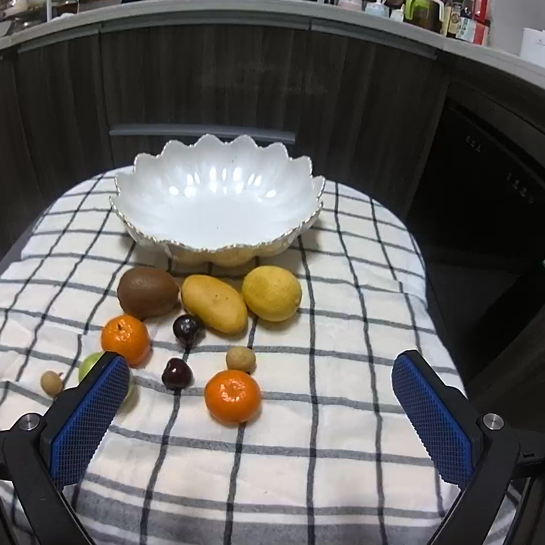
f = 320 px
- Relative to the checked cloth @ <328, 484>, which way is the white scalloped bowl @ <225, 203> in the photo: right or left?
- Left
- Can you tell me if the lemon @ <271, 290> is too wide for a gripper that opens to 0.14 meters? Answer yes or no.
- No
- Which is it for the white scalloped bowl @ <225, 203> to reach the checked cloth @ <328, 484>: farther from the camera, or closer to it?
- Closer
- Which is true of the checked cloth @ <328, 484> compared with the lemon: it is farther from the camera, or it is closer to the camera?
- Closer
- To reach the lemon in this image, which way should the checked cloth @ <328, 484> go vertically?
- Up
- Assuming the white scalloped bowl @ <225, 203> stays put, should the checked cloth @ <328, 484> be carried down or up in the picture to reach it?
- Up
